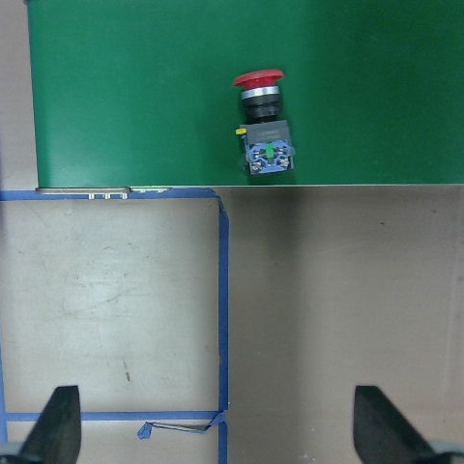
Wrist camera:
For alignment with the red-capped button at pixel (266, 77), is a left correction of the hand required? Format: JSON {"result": false}
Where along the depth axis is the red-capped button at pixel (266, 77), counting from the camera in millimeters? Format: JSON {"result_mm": 351}
